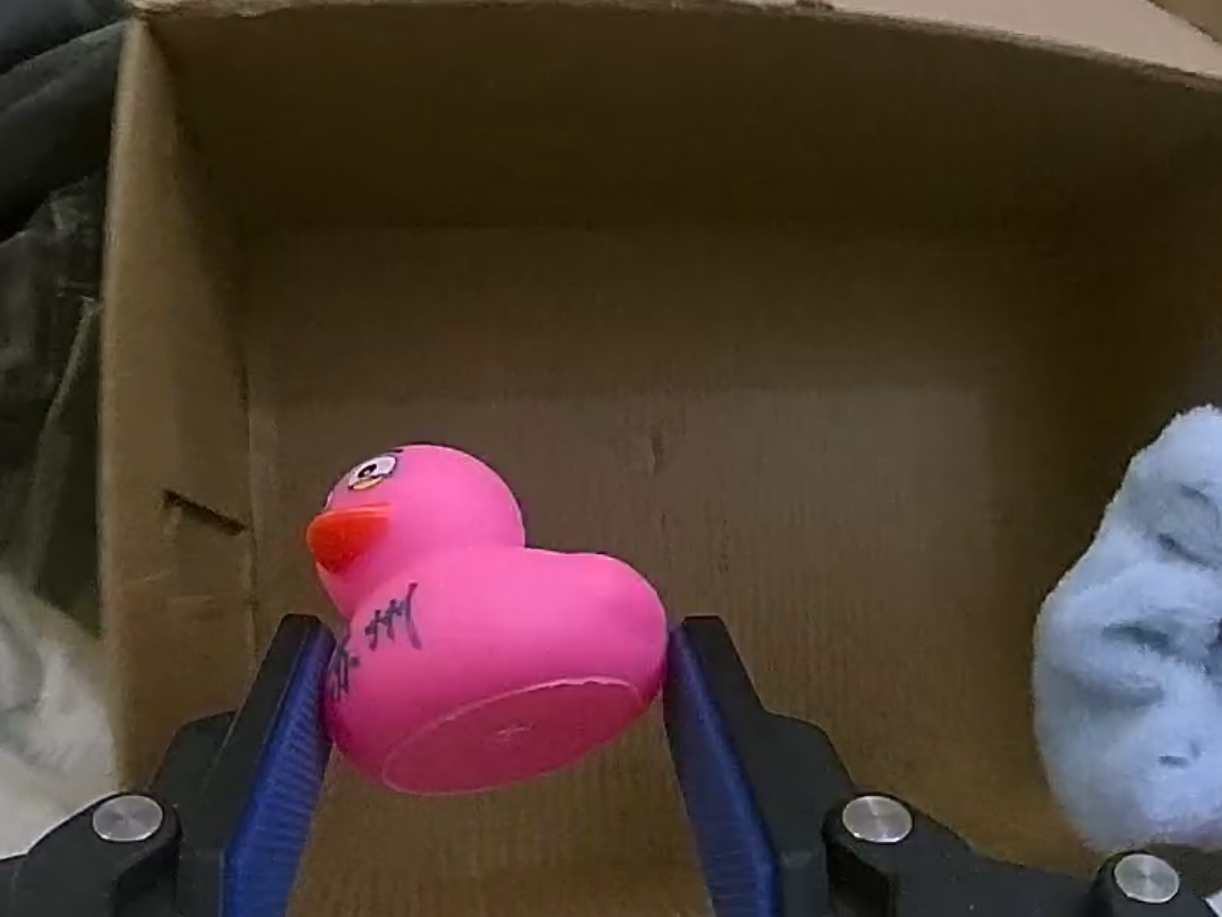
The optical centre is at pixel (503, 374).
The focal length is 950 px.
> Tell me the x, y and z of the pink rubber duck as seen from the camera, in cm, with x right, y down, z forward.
(0.0, 2.9, 10.1)
